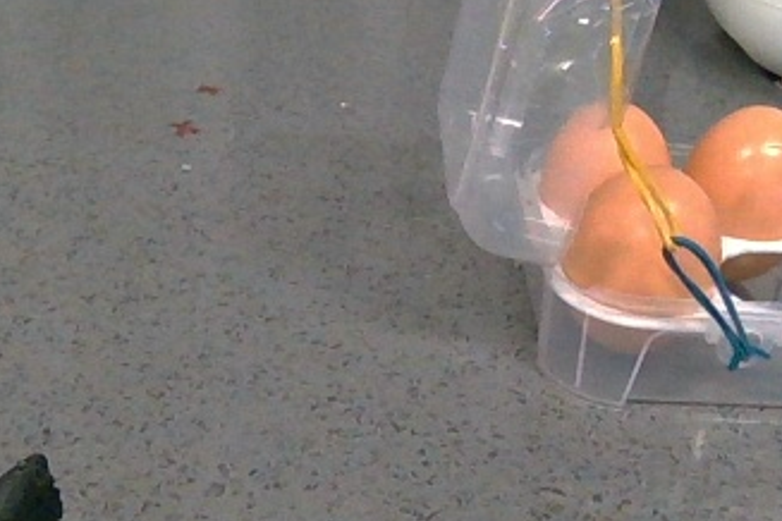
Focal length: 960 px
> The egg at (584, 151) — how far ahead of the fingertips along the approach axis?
About 0.179 metres
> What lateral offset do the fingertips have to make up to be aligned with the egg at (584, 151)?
0.055 metres right
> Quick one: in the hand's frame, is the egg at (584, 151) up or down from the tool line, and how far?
0.033 metres down
